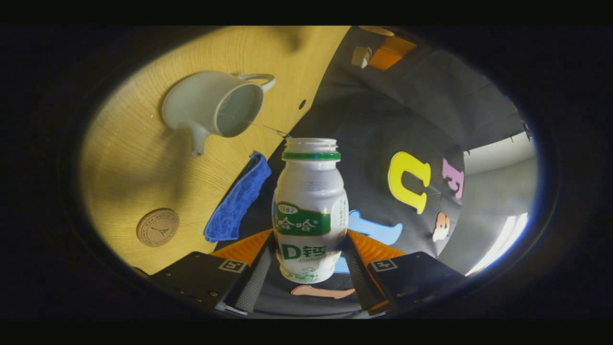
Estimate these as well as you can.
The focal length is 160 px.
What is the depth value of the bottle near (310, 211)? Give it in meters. About 0.097 m.
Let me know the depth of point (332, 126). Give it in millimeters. It's roughly 600 mm from the lens.
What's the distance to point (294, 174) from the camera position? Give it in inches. Close to 4.0 in.
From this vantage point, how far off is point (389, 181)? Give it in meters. Roughly 0.548 m.
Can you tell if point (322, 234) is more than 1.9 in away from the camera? yes
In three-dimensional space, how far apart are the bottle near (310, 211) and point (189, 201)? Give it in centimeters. They're about 20.8 cm apart.
